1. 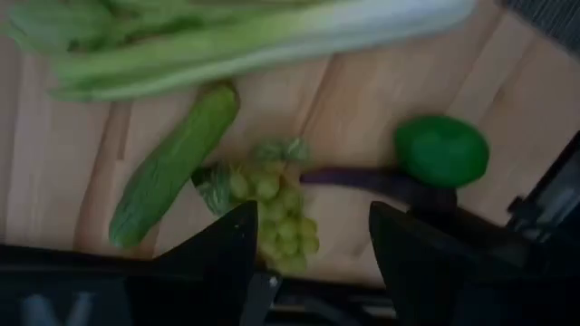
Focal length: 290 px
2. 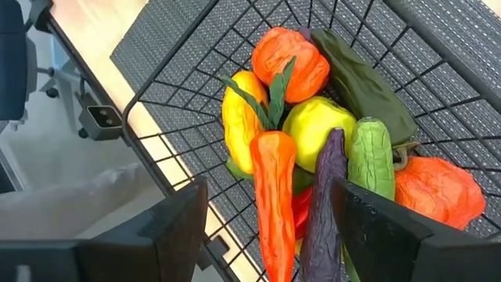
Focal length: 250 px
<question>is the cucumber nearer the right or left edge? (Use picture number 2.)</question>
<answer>right</answer>
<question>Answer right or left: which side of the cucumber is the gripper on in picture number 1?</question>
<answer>right</answer>
